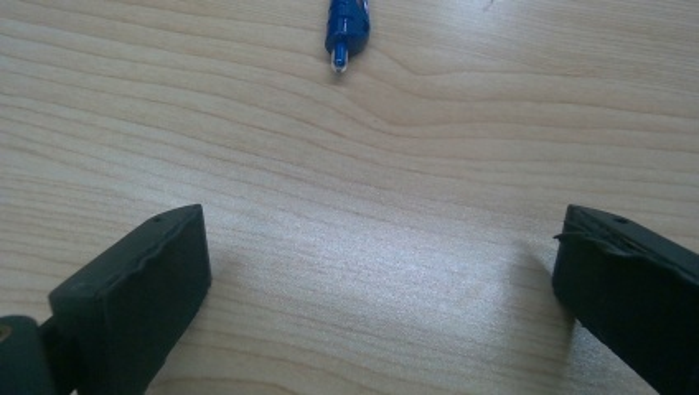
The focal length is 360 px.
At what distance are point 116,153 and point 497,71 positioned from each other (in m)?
0.136

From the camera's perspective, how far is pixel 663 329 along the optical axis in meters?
0.062

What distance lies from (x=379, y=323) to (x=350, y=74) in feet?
0.287

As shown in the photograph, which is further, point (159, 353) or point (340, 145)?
point (340, 145)

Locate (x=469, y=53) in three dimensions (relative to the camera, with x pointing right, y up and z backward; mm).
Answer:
(46, 55, -137)

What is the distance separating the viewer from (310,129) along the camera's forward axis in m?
0.121

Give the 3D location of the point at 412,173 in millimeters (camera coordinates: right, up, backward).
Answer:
(20, 7, -113)

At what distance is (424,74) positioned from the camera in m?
0.132

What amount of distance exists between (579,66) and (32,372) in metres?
0.172

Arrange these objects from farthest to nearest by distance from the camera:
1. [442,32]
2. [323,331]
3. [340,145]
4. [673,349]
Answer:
[442,32] > [340,145] > [323,331] > [673,349]

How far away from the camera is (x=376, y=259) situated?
0.101 meters

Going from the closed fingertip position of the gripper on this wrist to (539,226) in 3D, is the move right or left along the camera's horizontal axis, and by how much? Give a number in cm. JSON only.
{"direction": "right", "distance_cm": 4.8}

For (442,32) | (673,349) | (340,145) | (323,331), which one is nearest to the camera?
(673,349)

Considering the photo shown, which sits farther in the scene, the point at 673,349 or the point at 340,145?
the point at 340,145

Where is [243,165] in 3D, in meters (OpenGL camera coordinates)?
(-0.034, 0.010, -0.115)

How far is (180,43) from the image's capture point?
0.139 metres

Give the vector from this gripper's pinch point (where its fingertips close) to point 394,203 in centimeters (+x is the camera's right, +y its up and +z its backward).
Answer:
(0.5, 0.5, 0.3)

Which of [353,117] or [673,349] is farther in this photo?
[353,117]

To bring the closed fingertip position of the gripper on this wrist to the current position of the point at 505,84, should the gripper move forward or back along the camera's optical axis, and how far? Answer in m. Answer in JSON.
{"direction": "forward", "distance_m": 0.018}

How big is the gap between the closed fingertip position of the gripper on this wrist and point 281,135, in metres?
0.042

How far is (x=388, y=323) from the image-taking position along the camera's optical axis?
93mm

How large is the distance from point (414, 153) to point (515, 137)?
0.115ft

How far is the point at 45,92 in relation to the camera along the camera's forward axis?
128 millimetres

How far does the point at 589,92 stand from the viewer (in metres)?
0.129

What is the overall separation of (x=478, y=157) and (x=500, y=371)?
0.063 metres

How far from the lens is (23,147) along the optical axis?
4.63 inches

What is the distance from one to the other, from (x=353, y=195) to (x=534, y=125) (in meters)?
0.068
